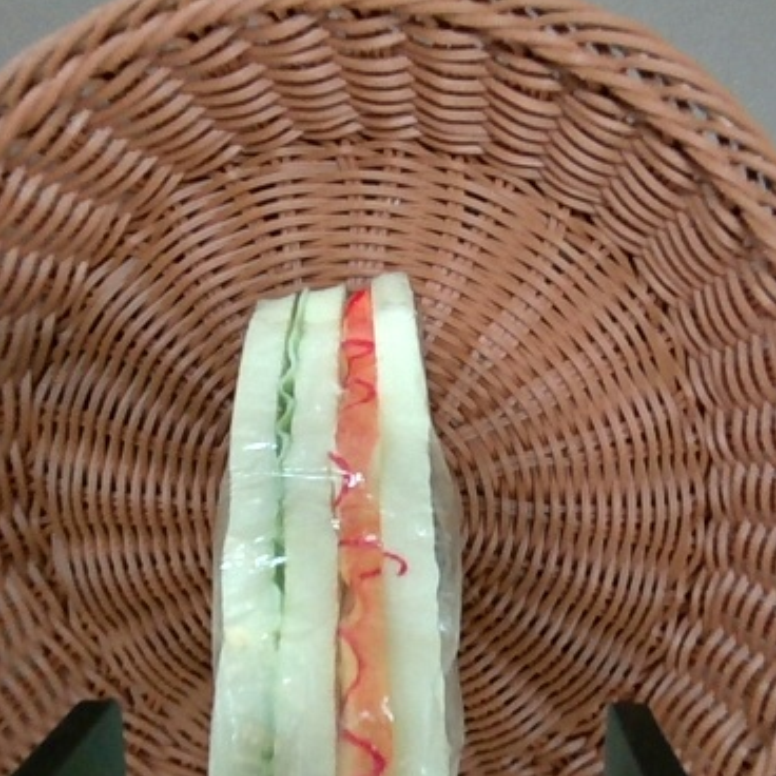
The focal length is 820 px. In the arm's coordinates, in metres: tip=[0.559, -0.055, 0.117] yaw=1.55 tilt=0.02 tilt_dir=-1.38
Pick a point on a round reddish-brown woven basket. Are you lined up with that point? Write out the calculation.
Round reddish-brown woven basket: at (663, 399)
Going straight down, the gripper lands at: (372, 707)
Gap right in the picture ≈ 0.084 m
Gap up in the picture ≈ 0.052 m
Picture right, in the arm's axes = (cos(yaw), sin(yaw)) = (cos(1.55), sin(1.55)) = (0.021, 1.000)
Picture up, in the arm's axes = (-sin(yaw), cos(yaw)) = (-1.000, 0.021)
Move = gap right * picture right + gap up * picture up = 0.084 * (0.021, 1.000) + 0.052 * (-1.000, 0.021) = (-0.050, 0.085) m
Goal = tip + move = (0.559, -0.055) + (-0.050, 0.085) = (0.509, 0.030) m
Distance to move = sqrt((-0.050)^2 + 0.085^2) = 0.099 m
Lined up (within 0.02 m)? 0.099 >= 0.02, so no
